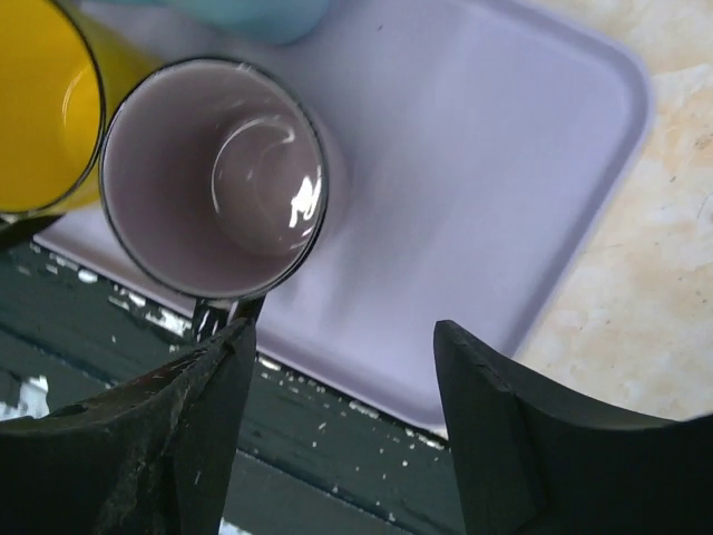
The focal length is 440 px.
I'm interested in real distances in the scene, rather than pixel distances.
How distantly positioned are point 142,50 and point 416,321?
0.213 meters

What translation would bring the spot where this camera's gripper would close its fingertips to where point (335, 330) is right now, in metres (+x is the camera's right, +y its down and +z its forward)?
(-0.008, 0.014, 0.106)

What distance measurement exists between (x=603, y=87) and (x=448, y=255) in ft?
0.373

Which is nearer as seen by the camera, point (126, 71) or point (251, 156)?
point (126, 71)

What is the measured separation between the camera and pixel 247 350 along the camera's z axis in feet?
0.466

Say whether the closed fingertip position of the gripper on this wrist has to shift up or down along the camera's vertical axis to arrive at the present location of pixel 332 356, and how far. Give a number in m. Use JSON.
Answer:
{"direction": "down", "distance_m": 0.030}

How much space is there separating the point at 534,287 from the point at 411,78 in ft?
0.423

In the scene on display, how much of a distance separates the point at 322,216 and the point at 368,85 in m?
0.108

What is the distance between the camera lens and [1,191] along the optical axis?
18.0 cm

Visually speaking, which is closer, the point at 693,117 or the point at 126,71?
the point at 126,71

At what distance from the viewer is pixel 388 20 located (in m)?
0.222

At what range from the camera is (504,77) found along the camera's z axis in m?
0.221

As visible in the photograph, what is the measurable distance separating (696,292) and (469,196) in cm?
13.3

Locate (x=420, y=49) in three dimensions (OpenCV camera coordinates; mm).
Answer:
(33, -114, 223)

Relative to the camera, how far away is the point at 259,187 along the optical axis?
0.240 meters

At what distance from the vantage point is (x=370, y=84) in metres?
0.229

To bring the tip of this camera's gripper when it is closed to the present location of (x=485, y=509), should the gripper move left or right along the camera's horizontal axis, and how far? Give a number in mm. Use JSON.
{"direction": "right", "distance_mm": 33}

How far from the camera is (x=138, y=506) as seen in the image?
0.068 metres

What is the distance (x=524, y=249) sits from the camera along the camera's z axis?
23.5 cm

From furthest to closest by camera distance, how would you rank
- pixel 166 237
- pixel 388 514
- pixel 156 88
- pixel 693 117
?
pixel 388 514 → pixel 693 117 → pixel 166 237 → pixel 156 88

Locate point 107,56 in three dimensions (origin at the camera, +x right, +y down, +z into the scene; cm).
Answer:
(-9.5, -8.2, 16.4)

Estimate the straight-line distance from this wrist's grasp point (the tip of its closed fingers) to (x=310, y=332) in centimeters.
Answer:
11.2

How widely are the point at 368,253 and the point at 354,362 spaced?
65 millimetres

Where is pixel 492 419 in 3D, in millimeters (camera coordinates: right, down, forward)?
(29, 31, 91)

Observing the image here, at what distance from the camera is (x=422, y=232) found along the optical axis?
240 mm

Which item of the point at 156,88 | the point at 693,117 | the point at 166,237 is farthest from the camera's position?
the point at 693,117

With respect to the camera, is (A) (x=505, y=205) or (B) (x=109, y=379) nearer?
(A) (x=505, y=205)
